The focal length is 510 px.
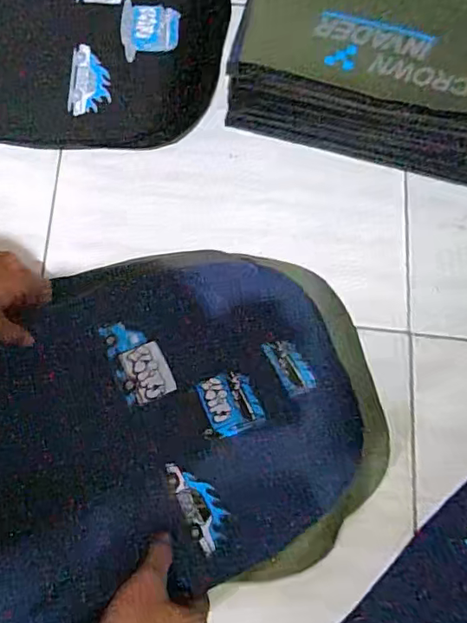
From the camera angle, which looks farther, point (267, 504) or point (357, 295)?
point (357, 295)

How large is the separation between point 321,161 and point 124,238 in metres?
0.248

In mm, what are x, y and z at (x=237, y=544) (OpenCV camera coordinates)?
(-3, 212, 489)

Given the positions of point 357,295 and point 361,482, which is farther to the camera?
point 357,295

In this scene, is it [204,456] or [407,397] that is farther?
[407,397]

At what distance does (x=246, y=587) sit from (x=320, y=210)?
1.327 ft

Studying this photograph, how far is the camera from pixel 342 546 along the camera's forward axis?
54.7 centimetres

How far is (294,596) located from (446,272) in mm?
375

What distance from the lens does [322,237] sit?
24.28 inches

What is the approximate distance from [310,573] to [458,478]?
0.177 m

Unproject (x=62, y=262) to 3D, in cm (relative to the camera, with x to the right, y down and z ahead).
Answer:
(-19.3, -5.5, 54.1)

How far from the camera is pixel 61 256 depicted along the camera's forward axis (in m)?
0.542

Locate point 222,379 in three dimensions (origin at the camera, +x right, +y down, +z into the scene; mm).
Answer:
(-19, 69, 544)

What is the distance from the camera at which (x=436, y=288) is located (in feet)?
2.041

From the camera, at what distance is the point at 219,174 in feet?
1.957

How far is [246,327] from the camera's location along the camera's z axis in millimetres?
562

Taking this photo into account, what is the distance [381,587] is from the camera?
1.796 feet

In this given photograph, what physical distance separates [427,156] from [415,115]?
0.067 metres

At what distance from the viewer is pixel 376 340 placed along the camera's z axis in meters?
0.596

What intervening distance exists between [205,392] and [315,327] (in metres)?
0.136

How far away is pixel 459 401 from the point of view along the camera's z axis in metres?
0.604
